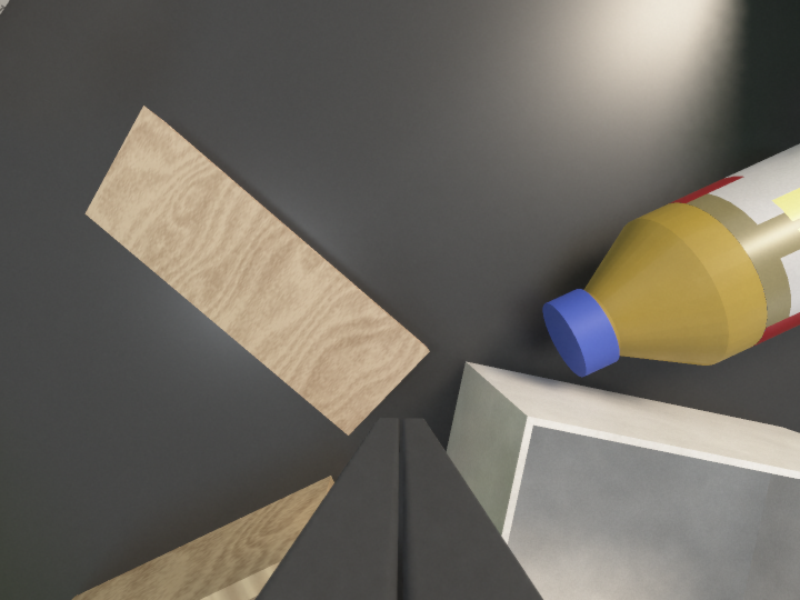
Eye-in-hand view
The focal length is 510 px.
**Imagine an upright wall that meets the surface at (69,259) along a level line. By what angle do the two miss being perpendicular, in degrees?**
0 degrees.

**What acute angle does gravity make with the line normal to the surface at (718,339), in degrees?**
45 degrees.

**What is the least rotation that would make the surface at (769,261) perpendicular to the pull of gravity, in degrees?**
5 degrees.

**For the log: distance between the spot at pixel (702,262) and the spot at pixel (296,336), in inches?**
6 inches.

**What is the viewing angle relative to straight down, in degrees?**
2 degrees.

